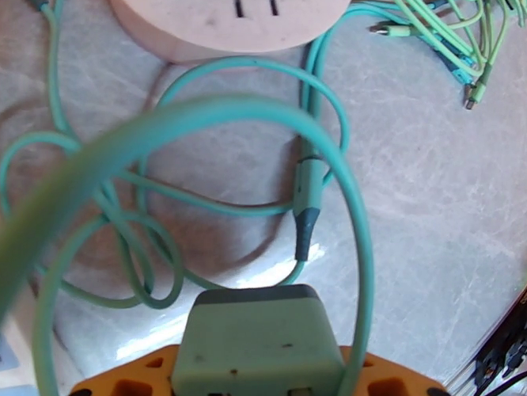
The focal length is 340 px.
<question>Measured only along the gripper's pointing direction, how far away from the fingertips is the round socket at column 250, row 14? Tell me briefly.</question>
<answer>Approx. 5.5 cm.</answer>
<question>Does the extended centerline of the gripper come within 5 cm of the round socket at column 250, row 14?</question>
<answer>no</answer>
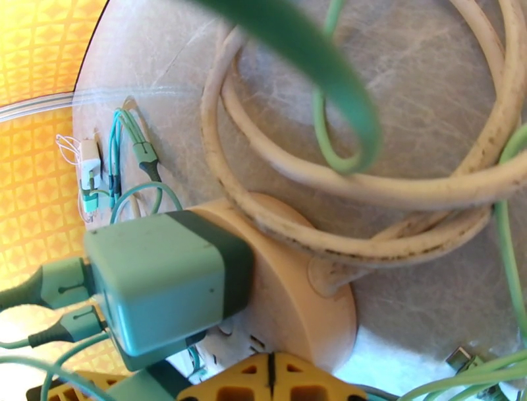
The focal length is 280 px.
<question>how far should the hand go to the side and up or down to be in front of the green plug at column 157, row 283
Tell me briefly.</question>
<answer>The offset is 3.1 cm left and 4.0 cm up.</answer>
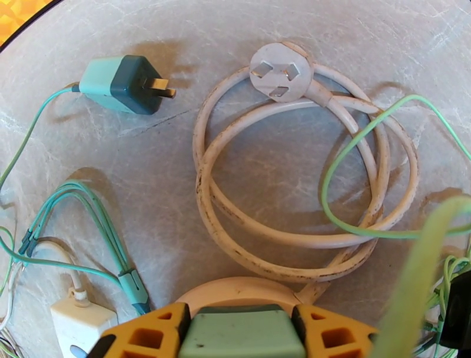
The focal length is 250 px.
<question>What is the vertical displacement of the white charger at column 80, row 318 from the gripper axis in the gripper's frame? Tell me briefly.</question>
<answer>4.9 cm down relative to the gripper axis.</answer>
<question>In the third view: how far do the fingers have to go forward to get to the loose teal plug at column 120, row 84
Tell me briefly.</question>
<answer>6.9 cm from the fingertips.</answer>
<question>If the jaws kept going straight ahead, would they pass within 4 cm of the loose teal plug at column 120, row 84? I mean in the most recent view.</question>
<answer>no</answer>
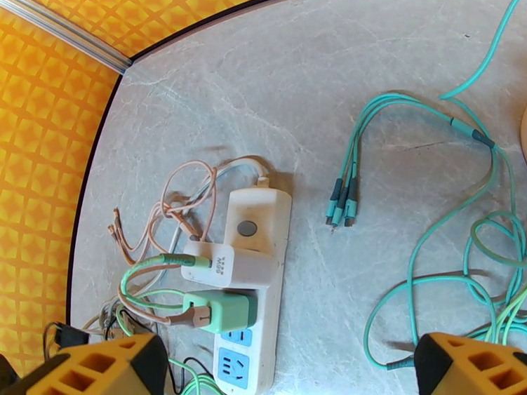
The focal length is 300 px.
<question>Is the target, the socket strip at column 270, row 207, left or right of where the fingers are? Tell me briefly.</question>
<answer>That's left.</answer>
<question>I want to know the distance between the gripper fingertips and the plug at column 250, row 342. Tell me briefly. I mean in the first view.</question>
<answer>I'd put it at 2.5 cm.</answer>
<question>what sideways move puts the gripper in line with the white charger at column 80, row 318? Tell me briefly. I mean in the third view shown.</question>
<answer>Just about 10.8 cm left.</answer>
